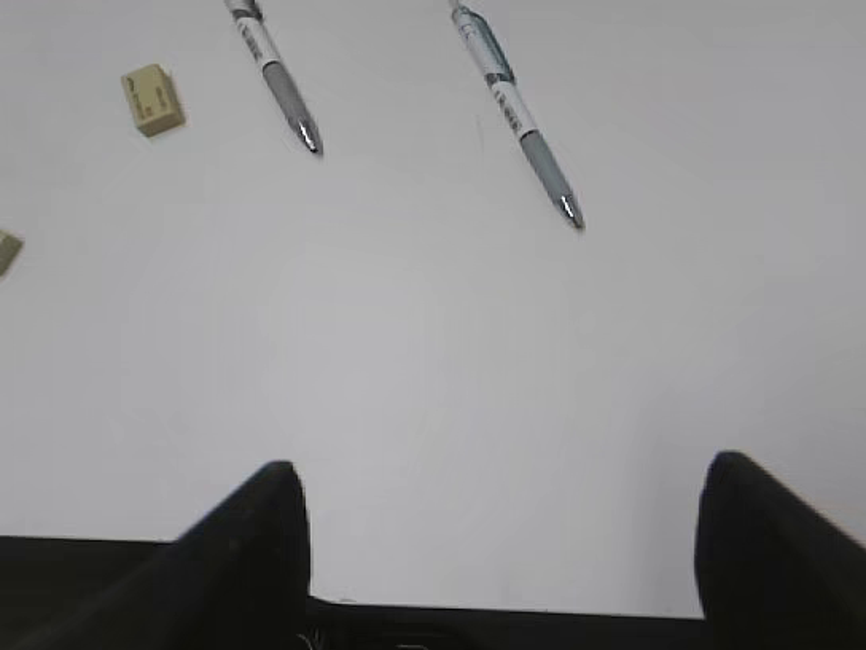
After a pan to centre the yellow eraser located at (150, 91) that goes twice as far as needed, on which side of centre does the yellow eraser end up, right or left?
right
Which side of centre, left or right, is the only one the yellow eraser is present in?
left
